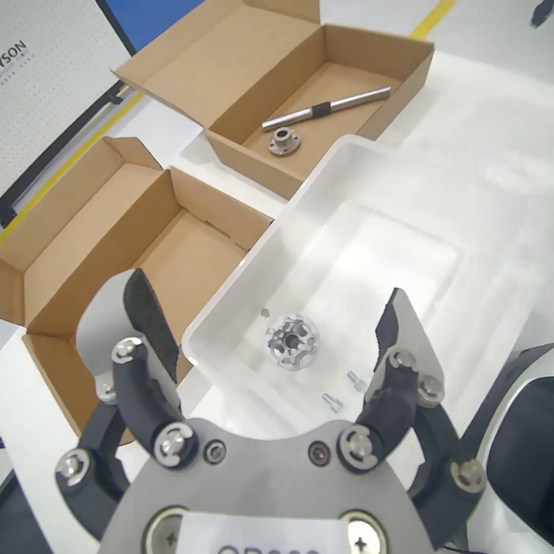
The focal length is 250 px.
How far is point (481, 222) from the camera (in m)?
0.267
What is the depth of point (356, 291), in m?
0.321
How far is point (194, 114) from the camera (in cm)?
40.2
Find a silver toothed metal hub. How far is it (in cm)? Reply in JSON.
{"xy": [293, 337], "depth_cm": 27.3}
